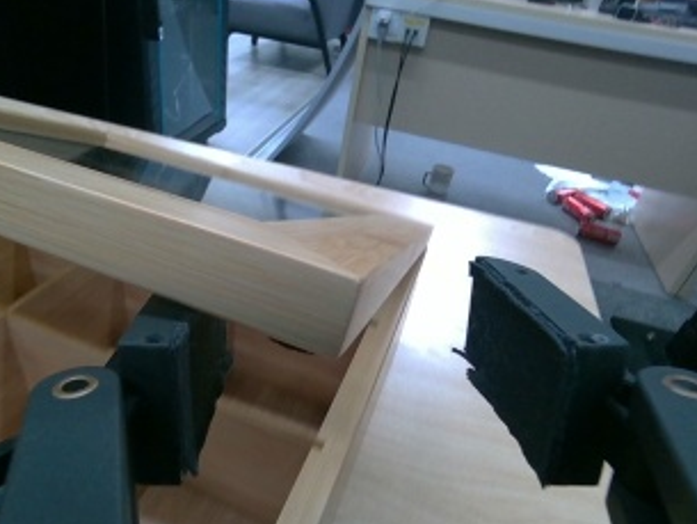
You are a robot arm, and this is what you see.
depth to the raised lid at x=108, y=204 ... 0.076 m
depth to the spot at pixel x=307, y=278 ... 0.071 m
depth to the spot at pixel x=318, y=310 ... 0.072 m
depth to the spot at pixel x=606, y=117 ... 1.461 m
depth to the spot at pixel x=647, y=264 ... 1.813 m
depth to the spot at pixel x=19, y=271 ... 0.264 m
